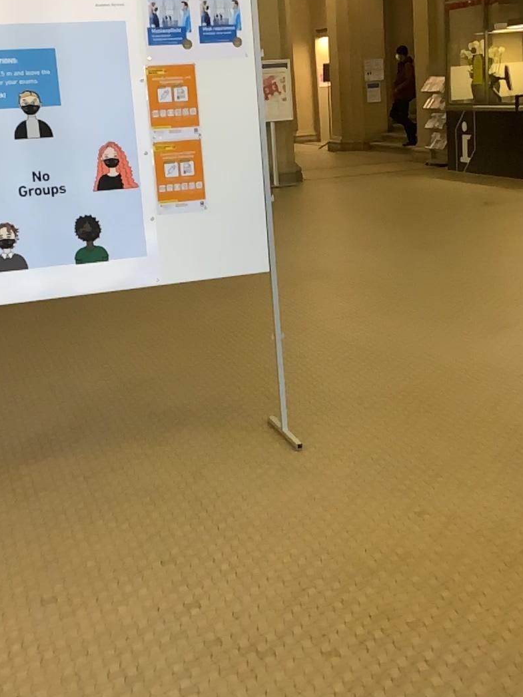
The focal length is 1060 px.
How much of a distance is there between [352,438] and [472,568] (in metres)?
1.23

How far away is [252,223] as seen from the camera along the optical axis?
4.41m

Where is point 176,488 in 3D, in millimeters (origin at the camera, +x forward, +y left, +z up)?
(4114, 321, -531)

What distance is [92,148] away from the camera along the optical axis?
415 cm

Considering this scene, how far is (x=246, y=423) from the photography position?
4.72 meters

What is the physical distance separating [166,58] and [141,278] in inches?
34.6

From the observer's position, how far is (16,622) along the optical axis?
10.5 feet

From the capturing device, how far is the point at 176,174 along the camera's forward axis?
4272mm

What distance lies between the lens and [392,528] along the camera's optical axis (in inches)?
143

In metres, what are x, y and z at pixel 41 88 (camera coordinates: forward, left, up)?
(4.03, 0.84, 0.99)

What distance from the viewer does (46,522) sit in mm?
3882

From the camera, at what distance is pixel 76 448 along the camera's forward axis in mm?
4603

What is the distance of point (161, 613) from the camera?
3180 mm

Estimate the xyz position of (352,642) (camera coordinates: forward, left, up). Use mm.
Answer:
(2942, -247, -799)
